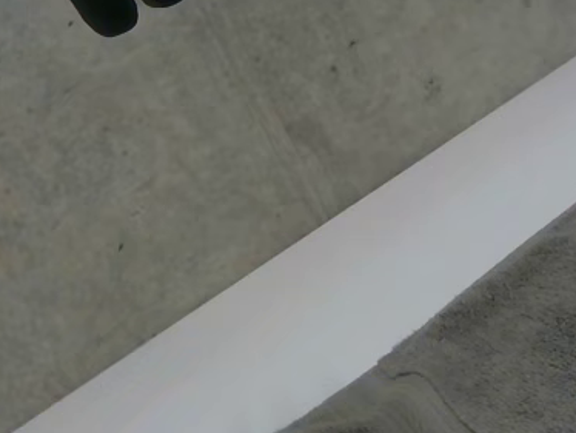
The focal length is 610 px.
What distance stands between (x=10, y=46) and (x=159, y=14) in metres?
0.15

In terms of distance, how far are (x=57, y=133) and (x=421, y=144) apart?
419 millimetres

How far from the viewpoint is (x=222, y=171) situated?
0.68 meters

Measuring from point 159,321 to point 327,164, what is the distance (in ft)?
0.84

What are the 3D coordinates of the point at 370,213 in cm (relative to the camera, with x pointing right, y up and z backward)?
(9.3, 0.4, -67.4)

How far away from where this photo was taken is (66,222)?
0.63 meters

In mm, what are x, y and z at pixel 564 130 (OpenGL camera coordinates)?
(284, 88, -593)

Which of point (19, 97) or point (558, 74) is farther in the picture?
point (558, 74)

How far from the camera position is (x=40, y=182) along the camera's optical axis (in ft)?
2.02

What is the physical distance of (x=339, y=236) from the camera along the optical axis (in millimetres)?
658

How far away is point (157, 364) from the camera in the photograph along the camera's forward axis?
1.964ft

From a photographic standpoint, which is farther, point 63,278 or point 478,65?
point 478,65

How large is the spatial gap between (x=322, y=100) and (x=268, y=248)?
0.18 metres

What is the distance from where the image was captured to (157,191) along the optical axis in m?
0.66

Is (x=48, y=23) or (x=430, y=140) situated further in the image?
(x=430, y=140)

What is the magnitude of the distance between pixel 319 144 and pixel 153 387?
32.3 centimetres

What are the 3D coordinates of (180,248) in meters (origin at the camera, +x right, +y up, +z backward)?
(-0.113, -0.034, -0.667)

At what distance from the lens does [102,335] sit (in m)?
0.65

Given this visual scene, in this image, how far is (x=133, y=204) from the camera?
25.49 inches

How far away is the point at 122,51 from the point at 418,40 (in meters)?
0.36

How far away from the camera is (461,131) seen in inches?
30.45
